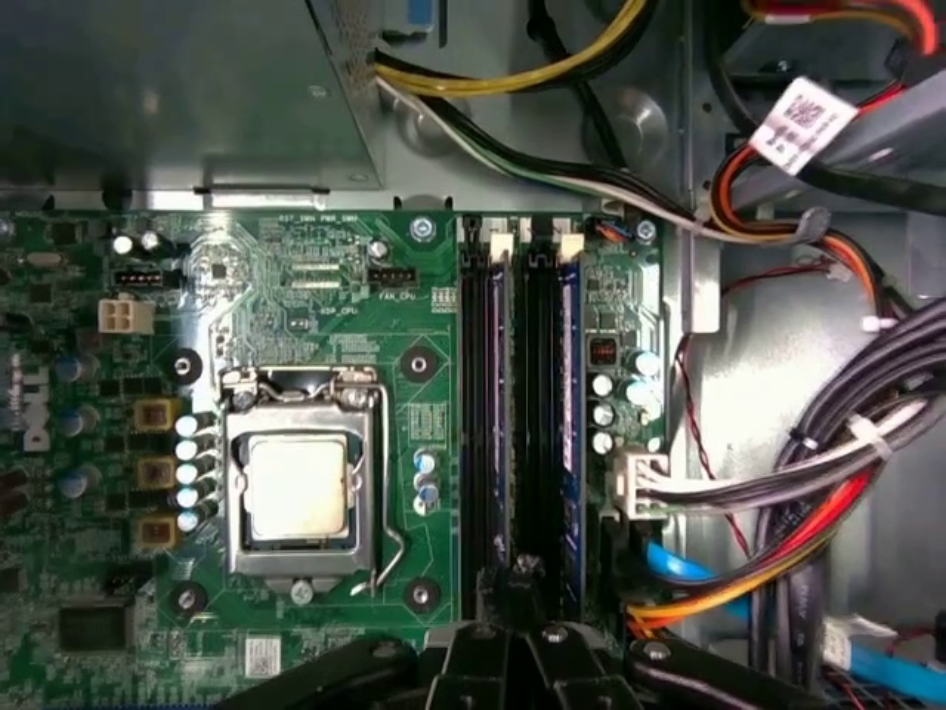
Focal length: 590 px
Depth estimate for the silver processor socket, please. I need it in centimetres. Answer: 18.3 cm.
Teleop here, how wide is the silver processor socket so I can set the jaws in centimetres? Answer: 5.0 cm.
